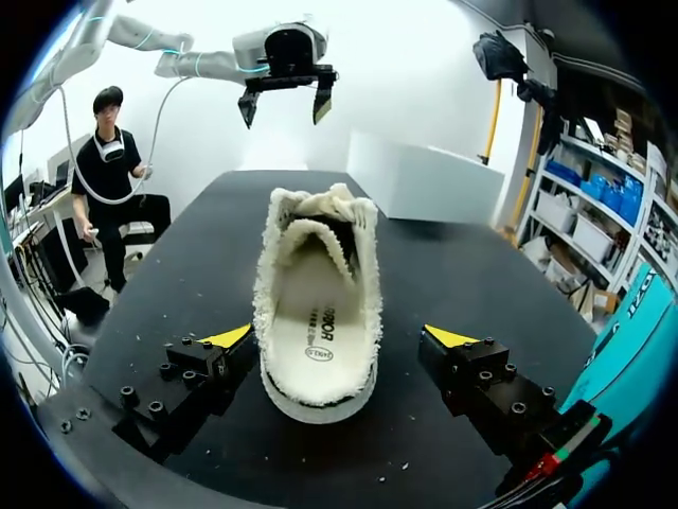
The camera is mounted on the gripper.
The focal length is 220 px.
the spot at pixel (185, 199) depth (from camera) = 54.9in
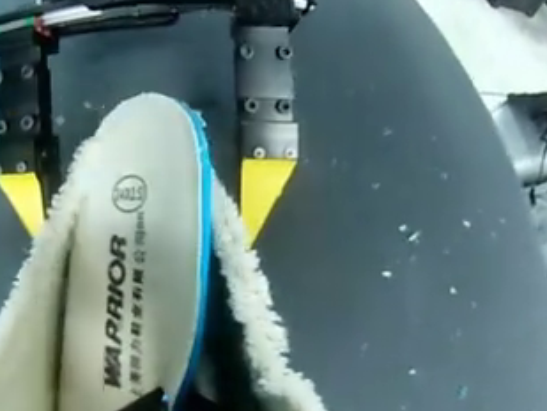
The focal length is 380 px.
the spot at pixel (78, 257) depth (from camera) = 4.2in
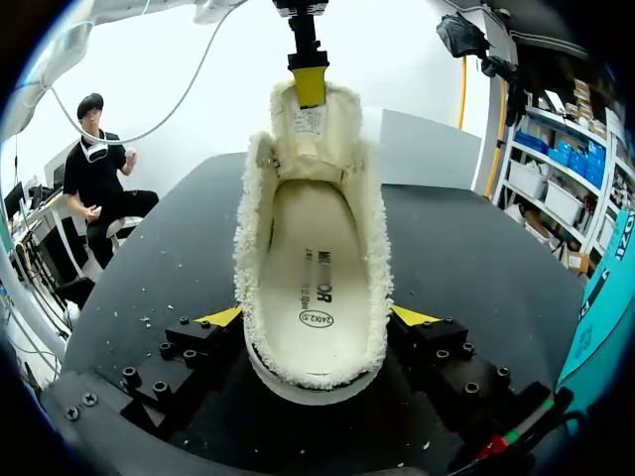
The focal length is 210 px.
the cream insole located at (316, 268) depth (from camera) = 4.9in
